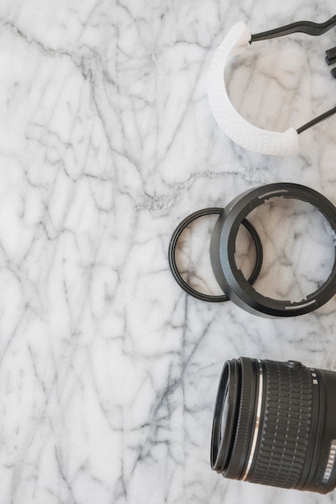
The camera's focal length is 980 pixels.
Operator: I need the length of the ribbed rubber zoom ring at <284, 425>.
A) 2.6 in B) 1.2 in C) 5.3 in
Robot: A)
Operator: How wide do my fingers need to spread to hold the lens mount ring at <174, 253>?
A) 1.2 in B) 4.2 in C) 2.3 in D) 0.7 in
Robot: C)
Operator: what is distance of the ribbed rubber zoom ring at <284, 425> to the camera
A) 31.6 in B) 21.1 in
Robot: B)
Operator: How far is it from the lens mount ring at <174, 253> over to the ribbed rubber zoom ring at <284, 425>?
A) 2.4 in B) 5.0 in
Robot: B)
